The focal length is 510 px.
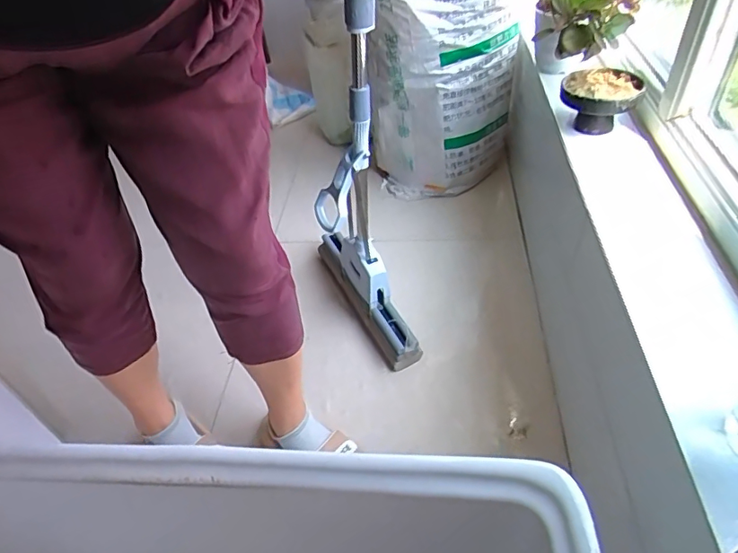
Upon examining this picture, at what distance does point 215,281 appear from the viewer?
584mm

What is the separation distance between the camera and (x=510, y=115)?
1282 mm

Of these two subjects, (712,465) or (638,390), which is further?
(638,390)

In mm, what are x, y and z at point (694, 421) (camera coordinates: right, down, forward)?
(325, 145, 508)

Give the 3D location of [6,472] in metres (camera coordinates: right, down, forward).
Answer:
(-0.274, 0.149, 0.385)

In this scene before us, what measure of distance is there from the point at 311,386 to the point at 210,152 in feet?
1.883

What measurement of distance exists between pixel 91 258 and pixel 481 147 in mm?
982

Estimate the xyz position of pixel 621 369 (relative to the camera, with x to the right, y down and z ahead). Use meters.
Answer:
(0.295, 0.109, 0.594)

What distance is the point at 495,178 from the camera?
4.471 ft

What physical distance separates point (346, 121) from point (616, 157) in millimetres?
856

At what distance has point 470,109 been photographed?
1.188m

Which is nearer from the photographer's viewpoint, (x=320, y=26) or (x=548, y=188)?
(x=548, y=188)

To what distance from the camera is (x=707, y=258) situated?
2.072 feet

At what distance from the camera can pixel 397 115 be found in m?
1.234

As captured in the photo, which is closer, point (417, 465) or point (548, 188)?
point (417, 465)

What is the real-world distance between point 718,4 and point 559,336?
51.8 cm

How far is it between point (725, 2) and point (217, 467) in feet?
2.549

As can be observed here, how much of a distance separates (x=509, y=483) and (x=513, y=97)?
1.126m

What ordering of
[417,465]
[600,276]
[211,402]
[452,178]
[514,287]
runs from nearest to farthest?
[417,465] → [600,276] → [211,402] → [514,287] → [452,178]

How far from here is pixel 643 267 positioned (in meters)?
0.815

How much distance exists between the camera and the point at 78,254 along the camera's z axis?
52.1 centimetres

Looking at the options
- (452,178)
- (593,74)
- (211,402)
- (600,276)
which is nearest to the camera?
(600,276)

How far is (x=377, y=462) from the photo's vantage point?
0.366m
